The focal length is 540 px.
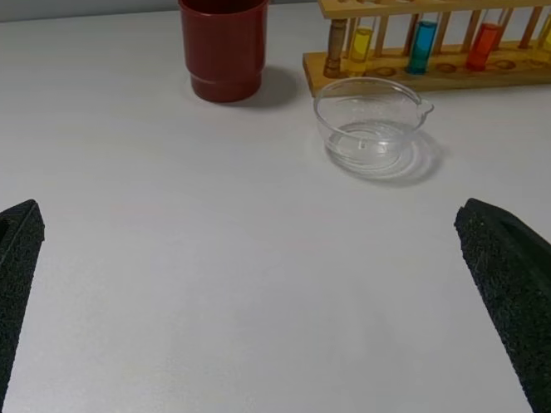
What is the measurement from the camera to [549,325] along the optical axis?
0.309 feet

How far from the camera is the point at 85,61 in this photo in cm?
56.9

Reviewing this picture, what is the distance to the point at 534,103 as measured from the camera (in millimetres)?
519

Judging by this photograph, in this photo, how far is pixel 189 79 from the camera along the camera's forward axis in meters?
0.543

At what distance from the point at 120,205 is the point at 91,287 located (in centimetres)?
8.2

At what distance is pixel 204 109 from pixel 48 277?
0.225 m

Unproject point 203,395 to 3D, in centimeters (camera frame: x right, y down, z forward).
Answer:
(-4.1, 10.7, 29.5)

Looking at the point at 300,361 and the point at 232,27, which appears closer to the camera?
the point at 300,361

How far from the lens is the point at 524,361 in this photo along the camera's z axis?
0.333 feet

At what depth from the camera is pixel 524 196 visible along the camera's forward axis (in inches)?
16.79

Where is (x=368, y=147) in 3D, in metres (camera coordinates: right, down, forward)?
(0.076, -0.049, 0.466)

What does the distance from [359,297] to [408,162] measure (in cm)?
14.8

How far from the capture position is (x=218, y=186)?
0.426m

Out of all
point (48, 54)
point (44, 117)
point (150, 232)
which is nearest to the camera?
point (150, 232)

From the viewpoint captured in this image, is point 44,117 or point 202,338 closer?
point 202,338

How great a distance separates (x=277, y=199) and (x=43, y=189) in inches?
7.47

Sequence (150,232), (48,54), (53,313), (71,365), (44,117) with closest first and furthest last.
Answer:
(71,365)
(53,313)
(150,232)
(44,117)
(48,54)

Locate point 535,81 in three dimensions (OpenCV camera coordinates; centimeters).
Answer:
(24.1, -11.6, 54.0)

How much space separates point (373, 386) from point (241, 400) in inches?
2.95

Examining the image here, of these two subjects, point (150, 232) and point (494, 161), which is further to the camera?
point (494, 161)

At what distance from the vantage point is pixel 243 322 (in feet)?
1.093

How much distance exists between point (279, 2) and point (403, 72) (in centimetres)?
23.6

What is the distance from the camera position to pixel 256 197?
0.419 metres
